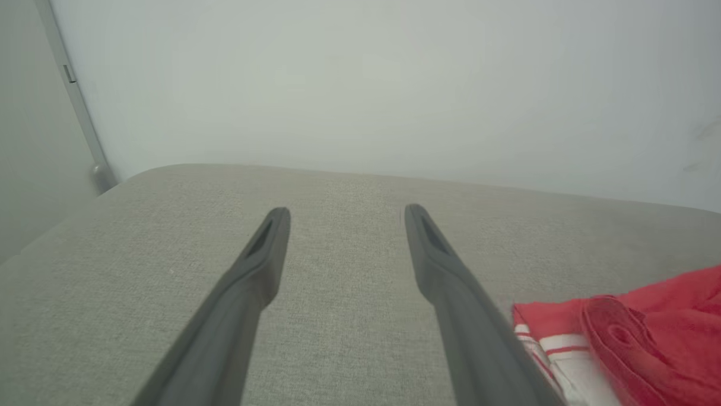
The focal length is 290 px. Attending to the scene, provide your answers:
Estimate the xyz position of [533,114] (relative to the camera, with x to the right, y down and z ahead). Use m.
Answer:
(0.365, -0.188, 0.600)

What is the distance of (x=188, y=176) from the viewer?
448mm

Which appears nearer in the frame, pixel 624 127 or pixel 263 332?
pixel 263 332

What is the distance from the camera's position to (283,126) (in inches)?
25.23

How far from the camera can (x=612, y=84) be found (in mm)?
560

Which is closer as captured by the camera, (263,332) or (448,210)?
(263,332)

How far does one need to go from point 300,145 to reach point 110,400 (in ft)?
1.79

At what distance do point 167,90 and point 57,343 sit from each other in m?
0.56

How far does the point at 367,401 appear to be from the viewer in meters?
0.20

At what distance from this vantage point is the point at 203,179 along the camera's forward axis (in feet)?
1.44

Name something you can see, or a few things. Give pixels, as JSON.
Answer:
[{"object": "garment", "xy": [641, 334]}]

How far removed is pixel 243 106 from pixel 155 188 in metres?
0.29

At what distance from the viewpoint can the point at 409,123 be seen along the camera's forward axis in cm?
62.1

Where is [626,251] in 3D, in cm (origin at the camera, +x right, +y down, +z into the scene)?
(32.6, 5.9, 34.5)

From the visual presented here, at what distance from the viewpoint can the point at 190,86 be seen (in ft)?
1.98

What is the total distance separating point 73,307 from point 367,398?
0.828 feet

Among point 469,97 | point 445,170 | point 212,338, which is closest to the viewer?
point 212,338

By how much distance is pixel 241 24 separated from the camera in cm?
53.5
